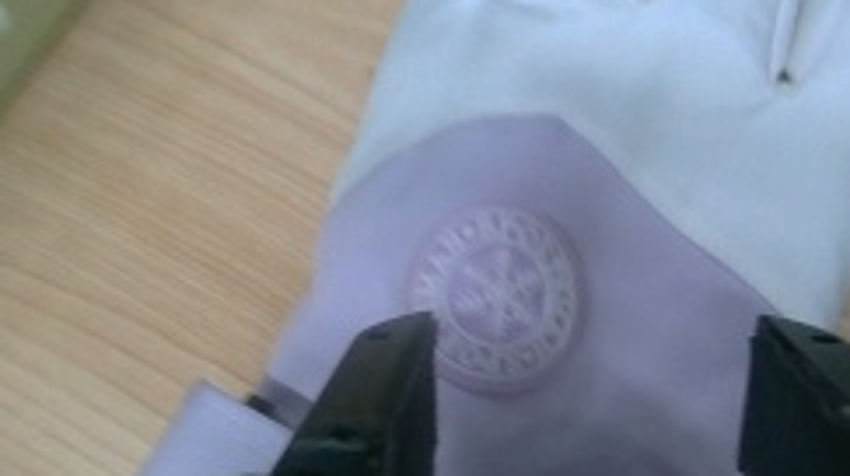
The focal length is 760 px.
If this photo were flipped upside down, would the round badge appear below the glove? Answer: no
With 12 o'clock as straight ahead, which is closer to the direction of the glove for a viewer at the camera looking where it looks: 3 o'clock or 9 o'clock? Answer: 3 o'clock
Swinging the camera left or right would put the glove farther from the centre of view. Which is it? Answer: left
